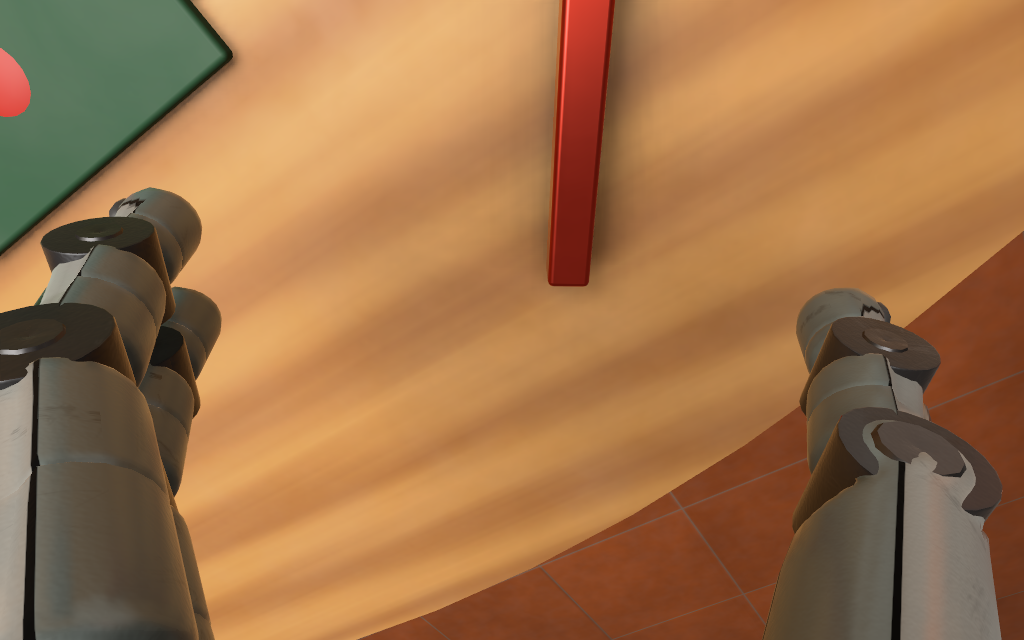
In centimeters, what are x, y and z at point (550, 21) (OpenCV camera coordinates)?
(1.1, -8.9, 16.8)

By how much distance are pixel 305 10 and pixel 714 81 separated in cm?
12.5

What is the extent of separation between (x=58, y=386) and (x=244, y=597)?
1.015ft

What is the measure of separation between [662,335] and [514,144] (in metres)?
0.10

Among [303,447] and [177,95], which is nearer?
[177,95]

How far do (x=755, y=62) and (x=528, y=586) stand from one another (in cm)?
156.6

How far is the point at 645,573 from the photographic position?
4.902 feet

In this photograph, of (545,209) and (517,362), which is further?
(517,362)

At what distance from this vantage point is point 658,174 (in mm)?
192

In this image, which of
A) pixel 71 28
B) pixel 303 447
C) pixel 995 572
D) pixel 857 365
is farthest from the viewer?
pixel 995 572

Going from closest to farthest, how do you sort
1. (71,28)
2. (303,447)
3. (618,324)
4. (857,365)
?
1. (857,365)
2. (71,28)
3. (618,324)
4. (303,447)

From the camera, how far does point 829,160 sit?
0.622ft

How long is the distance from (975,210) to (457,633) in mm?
1749

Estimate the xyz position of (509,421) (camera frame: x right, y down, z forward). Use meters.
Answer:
(-0.001, 0.044, 0.248)

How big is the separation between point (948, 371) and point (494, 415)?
4.196 feet

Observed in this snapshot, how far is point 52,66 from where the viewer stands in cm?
17.0

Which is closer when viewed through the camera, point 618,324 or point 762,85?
point 762,85

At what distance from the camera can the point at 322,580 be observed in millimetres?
306

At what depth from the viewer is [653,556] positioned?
4.784 feet

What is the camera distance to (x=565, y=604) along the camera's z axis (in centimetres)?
156.4

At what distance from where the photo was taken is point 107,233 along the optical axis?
94mm

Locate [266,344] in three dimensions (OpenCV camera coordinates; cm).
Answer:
(-9.8, 1.0, 22.8)

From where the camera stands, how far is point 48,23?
16.4 centimetres
